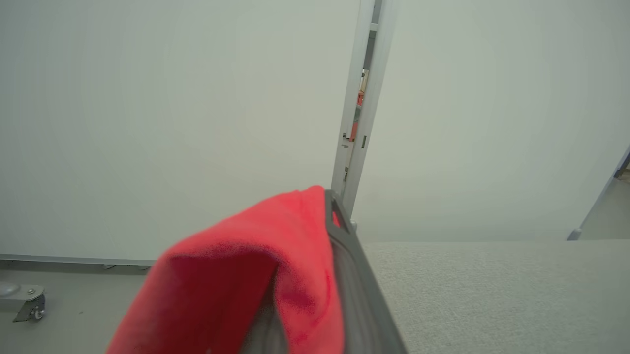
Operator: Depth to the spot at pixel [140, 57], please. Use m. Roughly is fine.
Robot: Approx. 0.50 metres
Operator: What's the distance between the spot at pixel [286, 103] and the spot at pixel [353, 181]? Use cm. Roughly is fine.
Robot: Approx. 28 centimetres
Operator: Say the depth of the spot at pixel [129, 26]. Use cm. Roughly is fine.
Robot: Approx. 47 centimetres
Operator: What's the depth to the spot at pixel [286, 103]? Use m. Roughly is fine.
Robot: Approx. 0.58 metres
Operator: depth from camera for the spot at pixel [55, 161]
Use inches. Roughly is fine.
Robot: Approx. 22 inches
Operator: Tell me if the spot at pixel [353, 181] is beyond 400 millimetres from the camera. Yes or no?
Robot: Yes
